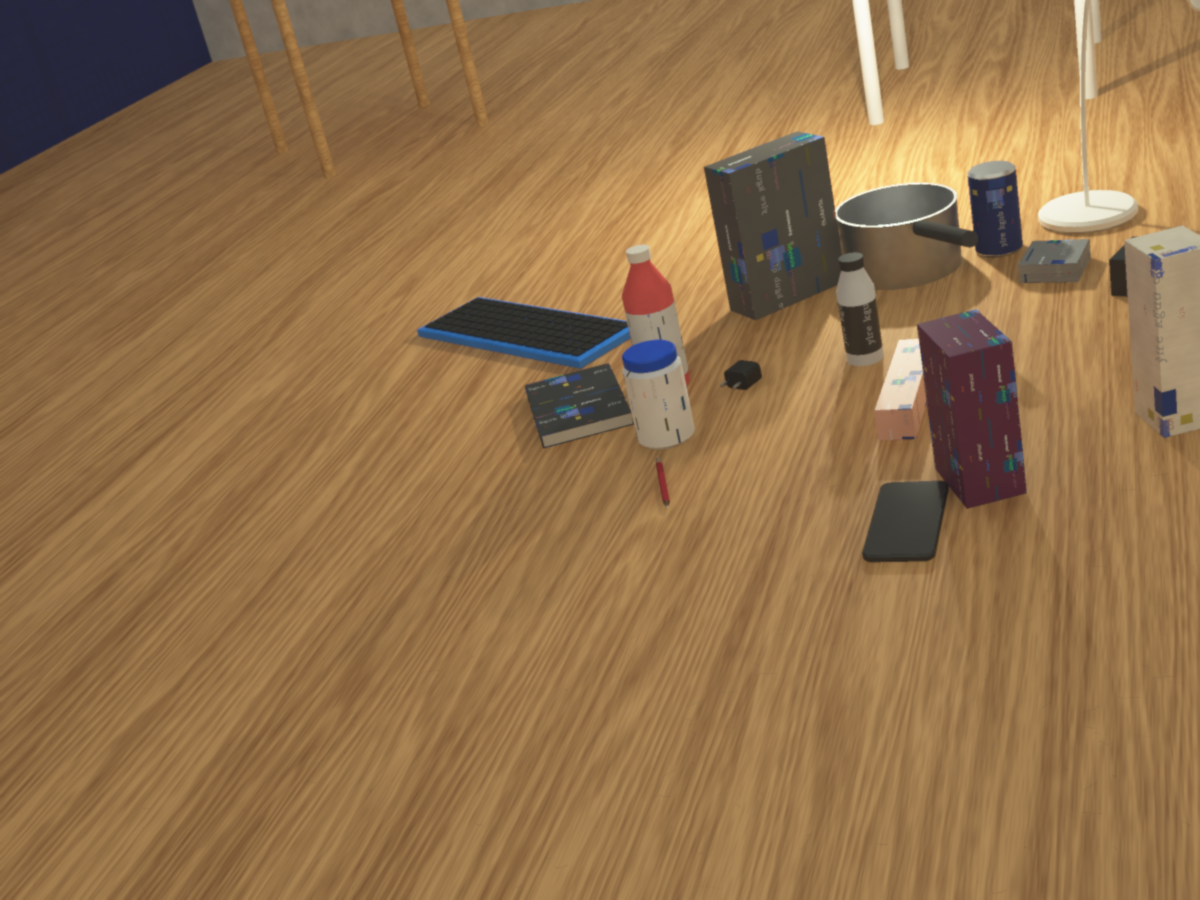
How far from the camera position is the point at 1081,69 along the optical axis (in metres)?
2.078

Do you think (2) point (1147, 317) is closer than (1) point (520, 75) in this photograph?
Yes

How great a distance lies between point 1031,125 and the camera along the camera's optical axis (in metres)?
2.619

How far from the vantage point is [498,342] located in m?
2.199

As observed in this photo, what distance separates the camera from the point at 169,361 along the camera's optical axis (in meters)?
2.474

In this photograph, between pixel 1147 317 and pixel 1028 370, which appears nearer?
pixel 1147 317

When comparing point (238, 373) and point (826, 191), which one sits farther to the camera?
point (238, 373)

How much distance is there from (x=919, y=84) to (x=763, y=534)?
1.696m

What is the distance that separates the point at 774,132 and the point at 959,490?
4.954 ft

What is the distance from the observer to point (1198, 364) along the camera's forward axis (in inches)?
61.29

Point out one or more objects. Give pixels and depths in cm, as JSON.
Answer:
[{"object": "pot", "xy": [907, 242], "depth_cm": 206.1}, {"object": "box", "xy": [775, 224], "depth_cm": 207.2}]

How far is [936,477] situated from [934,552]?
0.525 ft

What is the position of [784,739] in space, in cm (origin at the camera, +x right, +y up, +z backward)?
(15.6, -24.5, -128.0)

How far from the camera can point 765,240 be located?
2072 millimetres

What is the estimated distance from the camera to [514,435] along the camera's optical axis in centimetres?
193.6

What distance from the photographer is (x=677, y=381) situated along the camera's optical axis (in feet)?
5.835

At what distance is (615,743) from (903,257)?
99.6cm

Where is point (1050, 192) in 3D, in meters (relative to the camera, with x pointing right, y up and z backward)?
(0.687, 0.393, -2.308)
